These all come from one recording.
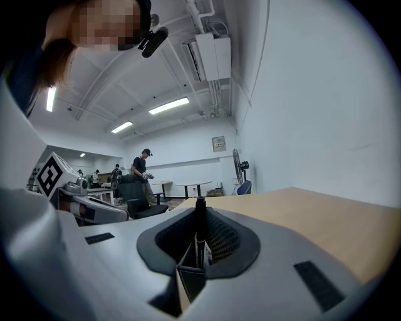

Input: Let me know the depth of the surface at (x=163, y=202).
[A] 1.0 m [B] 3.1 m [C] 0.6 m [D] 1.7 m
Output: [B] 3.1 m
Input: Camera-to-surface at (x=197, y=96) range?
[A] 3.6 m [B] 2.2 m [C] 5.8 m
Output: [B] 2.2 m
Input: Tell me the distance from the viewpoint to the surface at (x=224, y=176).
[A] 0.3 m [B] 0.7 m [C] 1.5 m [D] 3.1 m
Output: [D] 3.1 m
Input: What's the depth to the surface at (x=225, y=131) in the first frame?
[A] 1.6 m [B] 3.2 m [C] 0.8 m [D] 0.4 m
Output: [B] 3.2 m
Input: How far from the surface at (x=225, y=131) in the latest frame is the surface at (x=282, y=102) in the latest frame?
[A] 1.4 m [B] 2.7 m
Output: [B] 2.7 m
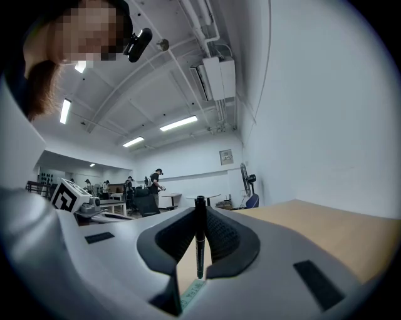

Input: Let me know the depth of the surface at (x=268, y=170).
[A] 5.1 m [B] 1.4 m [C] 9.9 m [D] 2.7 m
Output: [B] 1.4 m
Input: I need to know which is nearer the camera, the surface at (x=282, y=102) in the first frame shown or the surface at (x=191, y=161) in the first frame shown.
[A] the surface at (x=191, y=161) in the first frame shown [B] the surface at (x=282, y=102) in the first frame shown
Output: [B] the surface at (x=282, y=102) in the first frame shown
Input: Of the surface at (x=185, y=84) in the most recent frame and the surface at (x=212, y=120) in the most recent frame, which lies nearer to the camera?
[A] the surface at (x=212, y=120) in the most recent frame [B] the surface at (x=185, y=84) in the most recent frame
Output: [B] the surface at (x=185, y=84) in the most recent frame
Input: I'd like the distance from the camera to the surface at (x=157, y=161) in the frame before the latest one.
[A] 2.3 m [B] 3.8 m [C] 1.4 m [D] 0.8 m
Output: [B] 3.8 m
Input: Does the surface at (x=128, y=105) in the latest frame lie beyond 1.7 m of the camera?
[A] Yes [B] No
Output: [A] Yes
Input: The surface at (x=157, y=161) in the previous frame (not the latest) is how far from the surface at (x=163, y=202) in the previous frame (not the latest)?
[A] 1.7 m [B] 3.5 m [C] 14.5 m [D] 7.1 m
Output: [A] 1.7 m
